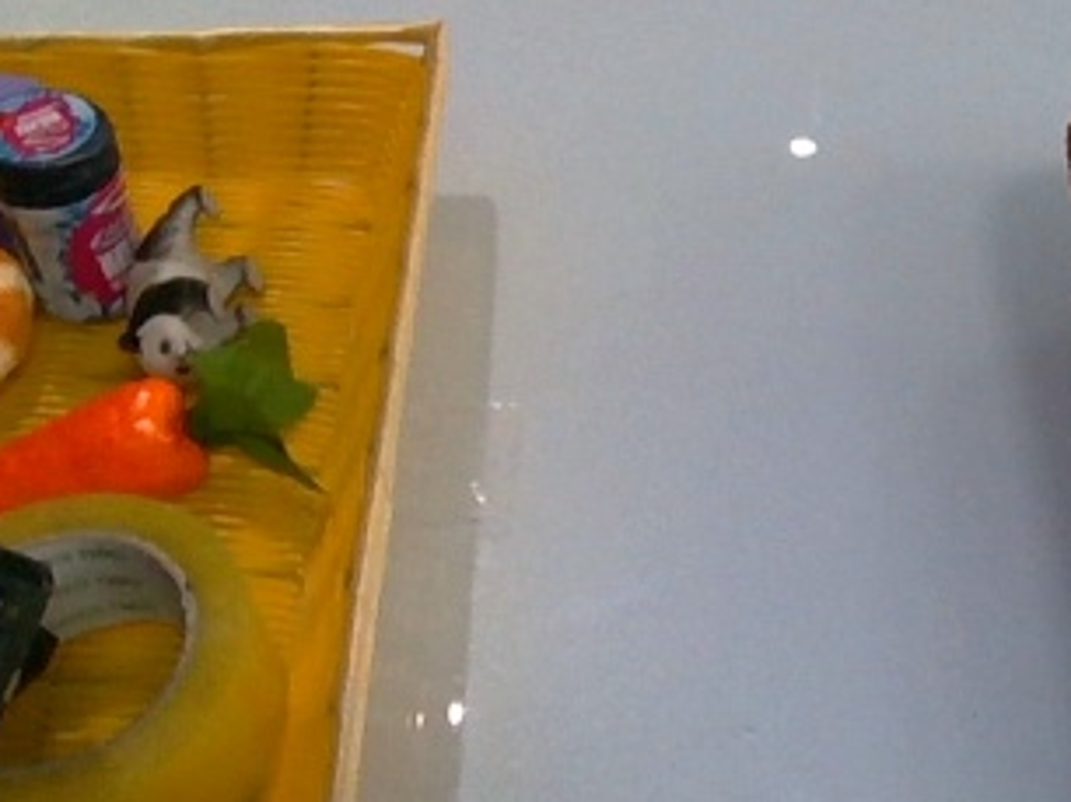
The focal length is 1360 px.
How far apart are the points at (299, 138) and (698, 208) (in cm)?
18.9
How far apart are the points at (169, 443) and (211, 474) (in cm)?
2.3
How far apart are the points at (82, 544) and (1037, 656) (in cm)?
32.4
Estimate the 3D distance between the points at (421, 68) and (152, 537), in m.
0.252
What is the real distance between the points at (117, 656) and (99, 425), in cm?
8.8
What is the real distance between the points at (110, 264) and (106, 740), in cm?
23.3
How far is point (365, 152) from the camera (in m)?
0.599
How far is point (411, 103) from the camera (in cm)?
57.6
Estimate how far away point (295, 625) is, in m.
0.445
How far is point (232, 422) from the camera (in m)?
0.489
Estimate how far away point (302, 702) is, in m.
0.419
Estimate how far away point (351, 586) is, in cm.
40.8
